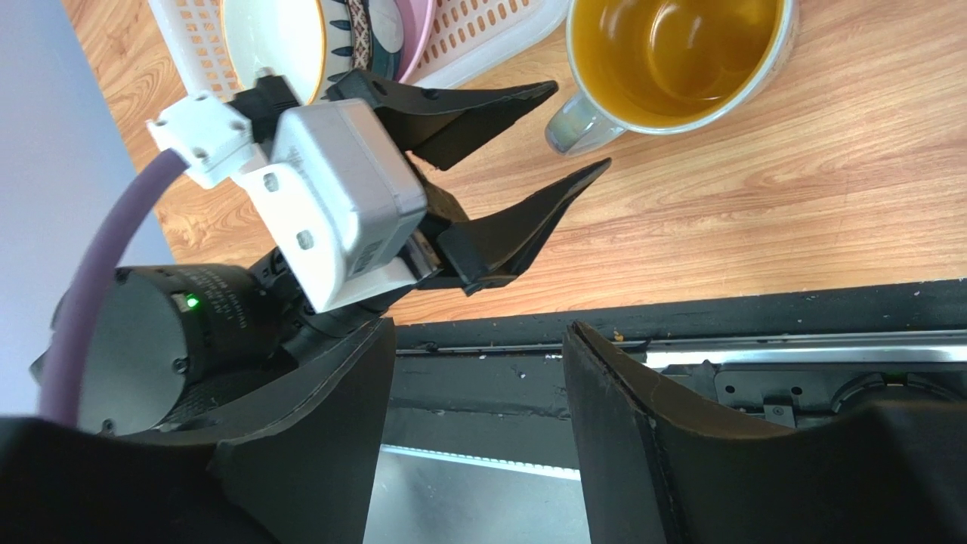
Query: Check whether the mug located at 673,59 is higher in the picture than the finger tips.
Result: Yes
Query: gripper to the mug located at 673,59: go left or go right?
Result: right
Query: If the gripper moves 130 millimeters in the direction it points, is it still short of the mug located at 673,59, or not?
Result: Yes
